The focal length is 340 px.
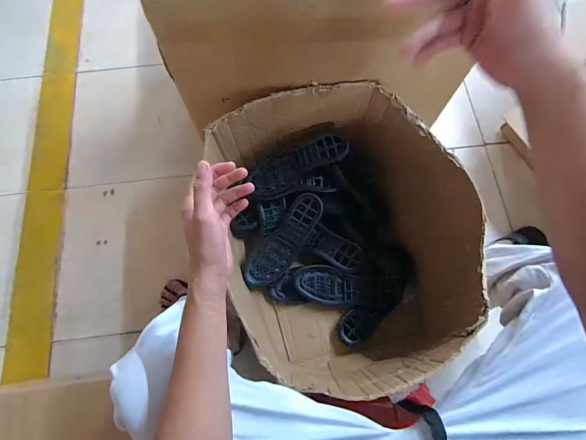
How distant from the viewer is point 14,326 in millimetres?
821

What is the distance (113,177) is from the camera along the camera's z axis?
0.939 meters

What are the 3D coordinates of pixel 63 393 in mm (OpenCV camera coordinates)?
(-415, 313, 610)

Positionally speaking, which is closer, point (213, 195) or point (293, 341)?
point (213, 195)

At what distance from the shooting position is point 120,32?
3.789 ft

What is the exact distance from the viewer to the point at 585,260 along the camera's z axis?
0.985ft

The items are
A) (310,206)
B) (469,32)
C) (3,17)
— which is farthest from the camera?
(3,17)

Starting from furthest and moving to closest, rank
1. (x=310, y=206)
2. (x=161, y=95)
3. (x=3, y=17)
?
(x=3, y=17) > (x=161, y=95) > (x=310, y=206)

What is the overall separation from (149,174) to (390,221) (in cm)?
69.9

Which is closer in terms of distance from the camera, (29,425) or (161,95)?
(29,425)

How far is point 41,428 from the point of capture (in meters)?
0.574

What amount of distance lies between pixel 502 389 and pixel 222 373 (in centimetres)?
36.0

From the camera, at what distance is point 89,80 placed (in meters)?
0.911

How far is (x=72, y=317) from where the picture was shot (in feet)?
2.765

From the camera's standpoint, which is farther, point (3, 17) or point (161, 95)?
point (3, 17)

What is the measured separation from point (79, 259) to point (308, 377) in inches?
25.63

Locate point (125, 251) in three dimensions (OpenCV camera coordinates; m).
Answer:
(-0.446, 0.085, 0.893)

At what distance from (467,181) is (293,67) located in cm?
39.2

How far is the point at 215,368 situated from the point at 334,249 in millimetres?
513

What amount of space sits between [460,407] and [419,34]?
1.510 feet

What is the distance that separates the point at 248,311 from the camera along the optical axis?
0.765m

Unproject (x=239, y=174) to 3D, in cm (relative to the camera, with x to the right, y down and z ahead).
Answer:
(-6.1, -5.3, 38.7)

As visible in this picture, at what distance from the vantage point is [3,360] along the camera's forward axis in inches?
32.04
